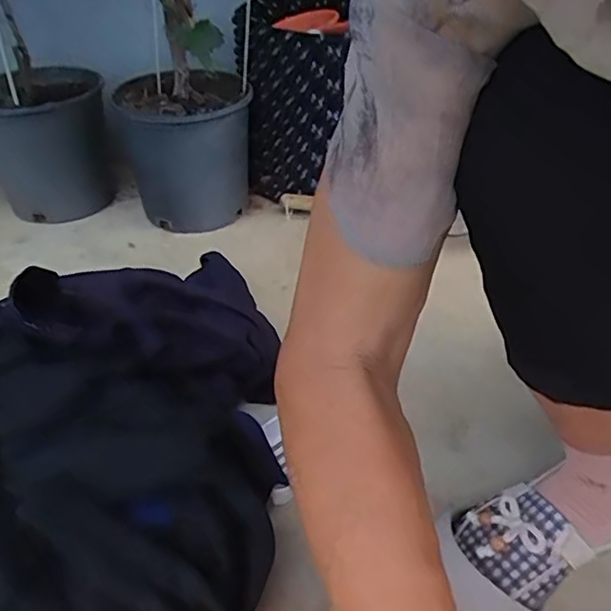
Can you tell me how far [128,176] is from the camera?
119.9cm

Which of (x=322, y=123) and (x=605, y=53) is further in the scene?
(x=322, y=123)

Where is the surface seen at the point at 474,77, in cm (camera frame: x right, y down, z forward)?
(6.4, -8.6, 23.1)

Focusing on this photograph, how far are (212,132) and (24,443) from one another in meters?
0.589

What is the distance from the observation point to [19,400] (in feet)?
1.758

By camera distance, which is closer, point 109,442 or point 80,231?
point 109,442

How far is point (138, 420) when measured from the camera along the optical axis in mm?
537

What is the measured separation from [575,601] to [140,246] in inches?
31.77

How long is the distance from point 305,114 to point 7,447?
702 mm

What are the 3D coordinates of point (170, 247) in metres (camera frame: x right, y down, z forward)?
(-0.233, -0.100, 1.057)

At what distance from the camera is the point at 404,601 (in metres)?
0.273

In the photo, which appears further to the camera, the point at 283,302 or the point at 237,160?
the point at 237,160

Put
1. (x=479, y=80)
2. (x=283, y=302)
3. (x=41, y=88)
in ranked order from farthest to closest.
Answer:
(x=41, y=88) > (x=283, y=302) > (x=479, y=80)

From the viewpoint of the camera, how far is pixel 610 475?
0.467 m

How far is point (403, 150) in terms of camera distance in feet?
0.821

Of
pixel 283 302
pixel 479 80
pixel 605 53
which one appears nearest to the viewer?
pixel 605 53

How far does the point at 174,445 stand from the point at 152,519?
0.199ft

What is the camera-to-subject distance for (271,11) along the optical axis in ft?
3.815

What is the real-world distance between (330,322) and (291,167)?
0.802m

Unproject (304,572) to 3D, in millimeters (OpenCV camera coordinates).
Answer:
(-1, 240, 549)

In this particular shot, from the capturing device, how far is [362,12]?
0.250 metres

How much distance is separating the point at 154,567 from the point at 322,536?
0.252 m

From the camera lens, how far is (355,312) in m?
0.307
